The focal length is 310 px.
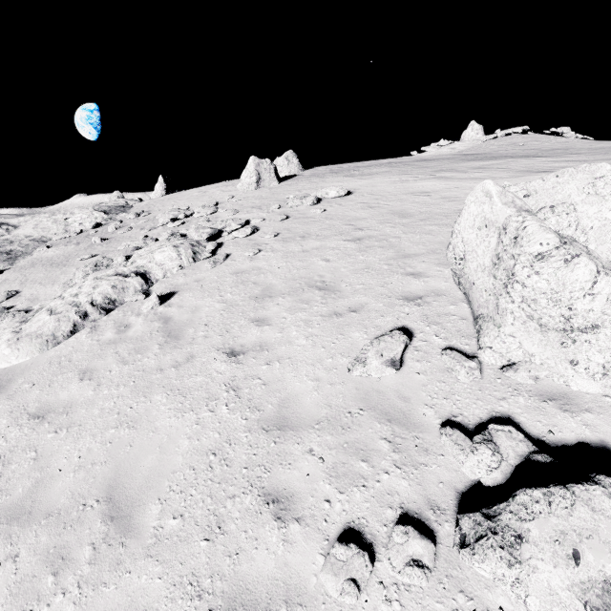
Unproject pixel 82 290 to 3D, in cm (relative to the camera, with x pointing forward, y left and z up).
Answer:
(995, 726, 48)

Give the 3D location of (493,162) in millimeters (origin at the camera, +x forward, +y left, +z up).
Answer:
(18688, -11475, 8731)

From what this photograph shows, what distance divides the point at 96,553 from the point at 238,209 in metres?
17.1

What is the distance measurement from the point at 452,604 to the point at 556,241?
4465mm

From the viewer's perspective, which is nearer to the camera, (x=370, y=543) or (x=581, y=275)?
(x=370, y=543)

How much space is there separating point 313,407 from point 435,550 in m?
2.44

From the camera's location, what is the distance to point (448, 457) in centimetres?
411

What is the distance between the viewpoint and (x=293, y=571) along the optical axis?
11.3 ft

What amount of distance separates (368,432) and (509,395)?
2.23 m

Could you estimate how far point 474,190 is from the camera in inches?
210

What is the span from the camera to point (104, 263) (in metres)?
13.0

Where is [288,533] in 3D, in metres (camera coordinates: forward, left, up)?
(3.75, 0.21, -2.79)

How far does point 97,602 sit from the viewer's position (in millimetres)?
3553

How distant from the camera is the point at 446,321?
6.28 meters

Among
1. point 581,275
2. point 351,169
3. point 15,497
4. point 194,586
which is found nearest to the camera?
point 194,586

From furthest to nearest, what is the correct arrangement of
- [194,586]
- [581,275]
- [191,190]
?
1. [191,190]
2. [581,275]
3. [194,586]

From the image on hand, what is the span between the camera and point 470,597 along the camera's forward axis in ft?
9.90

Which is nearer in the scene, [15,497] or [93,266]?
[15,497]

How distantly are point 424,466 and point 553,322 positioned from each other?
2.80m

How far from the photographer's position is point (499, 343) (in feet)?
16.5

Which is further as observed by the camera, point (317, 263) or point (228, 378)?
point (317, 263)

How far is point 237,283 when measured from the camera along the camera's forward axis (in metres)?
9.62

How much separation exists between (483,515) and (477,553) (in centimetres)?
38
